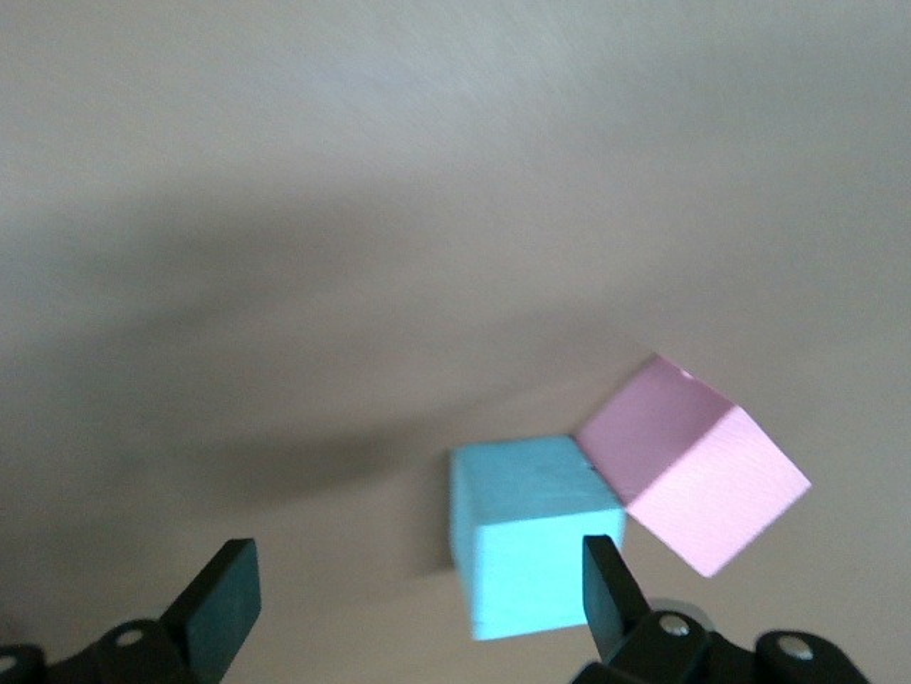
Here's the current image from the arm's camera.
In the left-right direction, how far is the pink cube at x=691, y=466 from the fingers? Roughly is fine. 0.10 m to the right.
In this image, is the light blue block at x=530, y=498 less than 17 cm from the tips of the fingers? Yes.
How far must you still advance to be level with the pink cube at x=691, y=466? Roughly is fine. 0.05 m.
